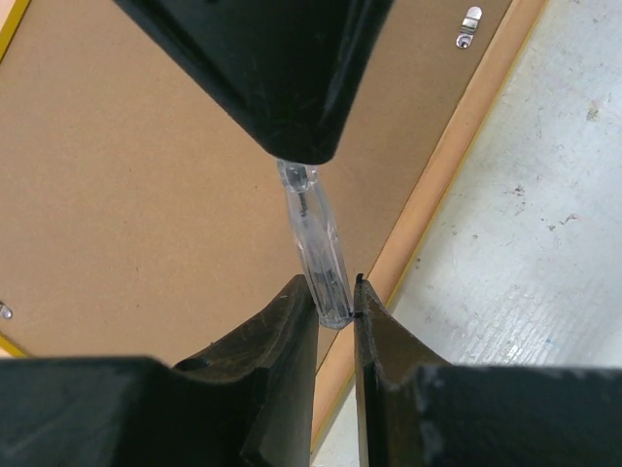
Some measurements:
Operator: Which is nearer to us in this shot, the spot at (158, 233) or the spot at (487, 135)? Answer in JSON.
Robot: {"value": "spot at (487, 135)"}
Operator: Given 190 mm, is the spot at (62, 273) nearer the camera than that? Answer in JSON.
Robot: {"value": false}
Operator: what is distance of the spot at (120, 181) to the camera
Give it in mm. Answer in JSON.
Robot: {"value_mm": 281}
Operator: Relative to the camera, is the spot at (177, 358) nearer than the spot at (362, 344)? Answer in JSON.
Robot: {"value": false}
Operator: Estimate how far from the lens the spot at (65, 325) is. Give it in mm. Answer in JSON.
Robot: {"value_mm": 284}
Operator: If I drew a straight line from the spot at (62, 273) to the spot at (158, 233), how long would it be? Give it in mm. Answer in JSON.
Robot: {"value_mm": 76}
